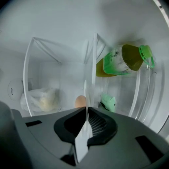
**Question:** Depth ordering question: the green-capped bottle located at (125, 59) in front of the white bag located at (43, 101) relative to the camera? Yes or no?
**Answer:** Yes

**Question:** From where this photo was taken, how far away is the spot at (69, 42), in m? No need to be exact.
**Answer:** 0.14 m

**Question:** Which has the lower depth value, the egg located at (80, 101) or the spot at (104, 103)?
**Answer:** The egg located at (80, 101)

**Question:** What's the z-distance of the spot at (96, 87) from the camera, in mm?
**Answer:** 393 mm

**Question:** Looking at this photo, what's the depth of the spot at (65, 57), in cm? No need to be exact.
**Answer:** 26 cm

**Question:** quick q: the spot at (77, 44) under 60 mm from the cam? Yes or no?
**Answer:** No

